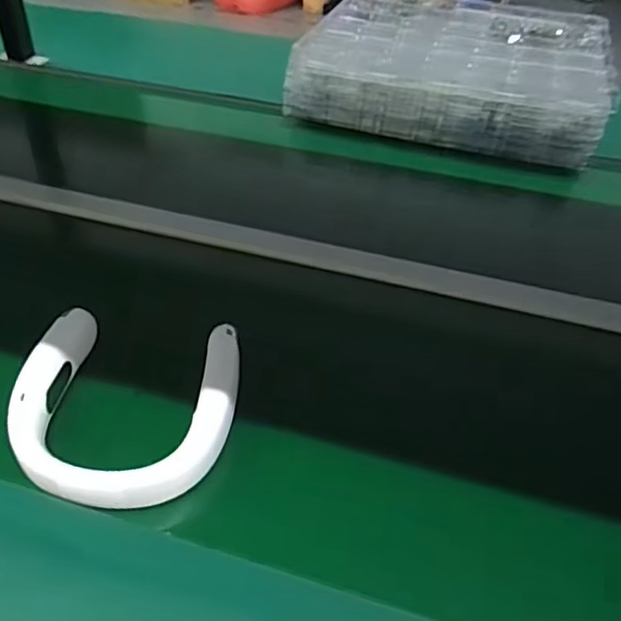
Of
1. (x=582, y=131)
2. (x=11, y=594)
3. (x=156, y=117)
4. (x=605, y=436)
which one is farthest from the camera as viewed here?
(x=605, y=436)

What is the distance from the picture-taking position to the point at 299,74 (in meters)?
1.085

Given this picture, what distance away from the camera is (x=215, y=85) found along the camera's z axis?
1730 mm

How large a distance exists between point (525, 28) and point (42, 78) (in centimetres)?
97.7

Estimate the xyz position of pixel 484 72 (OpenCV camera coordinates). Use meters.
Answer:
(0.288, -0.394, 1.045)

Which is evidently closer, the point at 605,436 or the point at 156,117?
the point at 156,117

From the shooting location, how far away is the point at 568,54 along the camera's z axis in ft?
3.661

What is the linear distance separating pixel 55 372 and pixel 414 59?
817mm

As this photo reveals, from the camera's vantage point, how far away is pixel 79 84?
123.4cm

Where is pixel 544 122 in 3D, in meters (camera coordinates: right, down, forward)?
(0.372, -0.297, 1.000)

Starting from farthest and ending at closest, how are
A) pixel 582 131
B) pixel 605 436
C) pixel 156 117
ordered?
1. pixel 605 436
2. pixel 156 117
3. pixel 582 131

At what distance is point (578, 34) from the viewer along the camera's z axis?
124.2cm

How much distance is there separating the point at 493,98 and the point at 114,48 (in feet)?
3.614

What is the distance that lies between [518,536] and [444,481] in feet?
0.695

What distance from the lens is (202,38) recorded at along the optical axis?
1689 millimetres

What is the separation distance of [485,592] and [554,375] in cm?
58.2

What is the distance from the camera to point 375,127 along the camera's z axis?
3.490 feet

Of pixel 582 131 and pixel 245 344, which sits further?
pixel 582 131

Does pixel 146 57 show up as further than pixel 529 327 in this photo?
Yes

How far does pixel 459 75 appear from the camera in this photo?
102.8cm

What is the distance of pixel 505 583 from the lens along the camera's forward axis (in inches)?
45.09

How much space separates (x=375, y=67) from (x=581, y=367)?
90.1 centimetres

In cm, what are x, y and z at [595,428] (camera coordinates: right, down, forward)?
(75.7, 32.0, 159.3)
